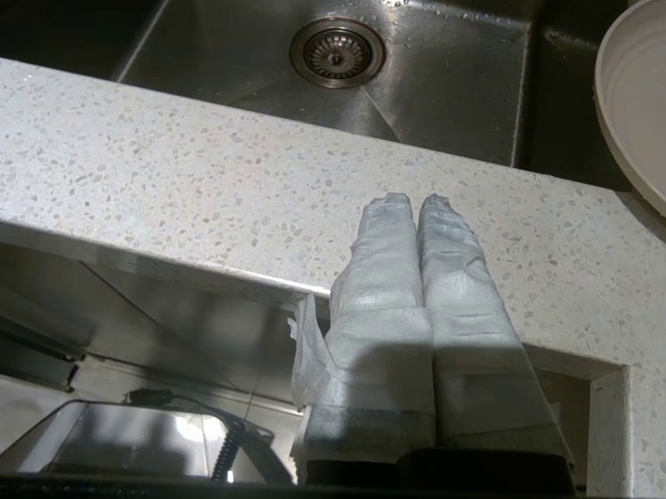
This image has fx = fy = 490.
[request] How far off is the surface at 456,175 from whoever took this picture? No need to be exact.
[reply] That's 26 centimeters.
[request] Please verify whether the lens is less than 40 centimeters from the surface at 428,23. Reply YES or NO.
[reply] NO
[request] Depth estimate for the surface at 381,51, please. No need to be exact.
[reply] I'd estimate 59 centimeters.
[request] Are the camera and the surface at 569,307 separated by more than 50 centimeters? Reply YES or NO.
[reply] NO
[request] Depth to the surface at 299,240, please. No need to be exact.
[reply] About 24 centimeters from the camera.
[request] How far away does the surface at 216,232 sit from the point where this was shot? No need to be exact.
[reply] 25 centimeters, roughly.
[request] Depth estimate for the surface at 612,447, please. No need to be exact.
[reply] Around 21 centimeters.
